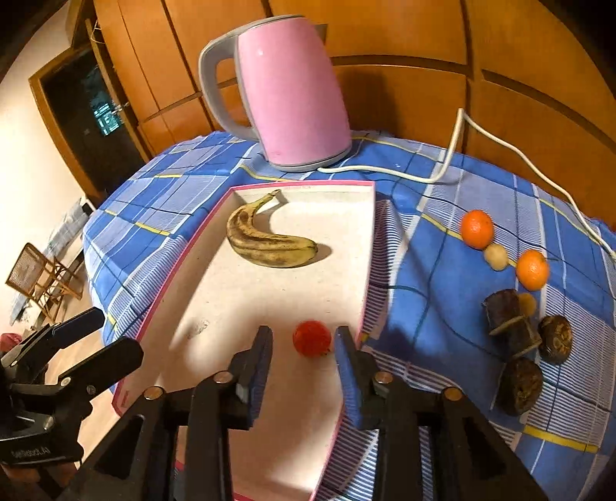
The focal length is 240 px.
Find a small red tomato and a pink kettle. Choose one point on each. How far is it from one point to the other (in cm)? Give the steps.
Small red tomato: pixel (311, 338), depth ≈ 15.8 cm
Pink kettle: pixel (285, 92), depth ≈ 24.0 cm
Offset in the image plane ≈ 27.3 cm
Depth offset = 24.0 - 15.8 = 8.2 cm
Straight-line distance = √(offset in the image plane² + depth offset²) = √(27.3² + 8.2²) = 28.5 cm
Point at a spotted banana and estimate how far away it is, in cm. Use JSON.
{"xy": [265, 240], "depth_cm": 21.5}
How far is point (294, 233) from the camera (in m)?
0.252
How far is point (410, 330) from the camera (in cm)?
14.4
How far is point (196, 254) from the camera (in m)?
0.245
